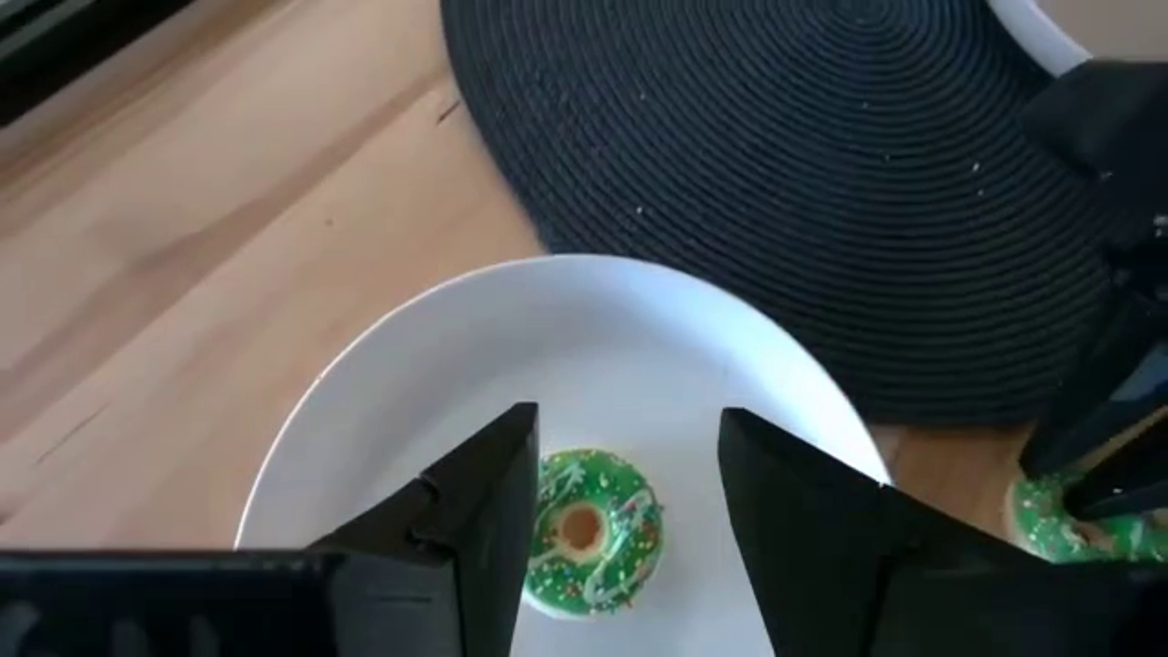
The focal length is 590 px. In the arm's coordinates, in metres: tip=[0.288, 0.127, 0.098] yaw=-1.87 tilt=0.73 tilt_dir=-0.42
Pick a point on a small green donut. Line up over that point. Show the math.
Small green donut: at (588, 530)
Going straight down, the gripper lands at: (597, 487)
Offset right in the picture ~ -0.002 m
Offset up in the picture ~ -0.012 m
Picture right, in the arm's axes = (cos(yaw), sin(yaw)) = (cos(-1.87), sin(-1.87)) = (-0.295, -0.956)
Picture up, in the arm's axes = (-sin(yaw), cos(yaw)) = (0.956, -0.295)
Move = offset right * picture right + offset up * picture up = -0.002 * (-0.295, -0.956) + (-0.012) * (0.956, -0.295) = (-0.011, 0.005) m
New position = tip + move = (0.288, 0.127) + (-0.011, 0.005) = (0.277, 0.132) m
Length of the move = sqrt((-0.011)**2 + 0.005**2) = 0.012 m
Lined up already (within 0.02 m)? 0.012 < 0.02, so yes
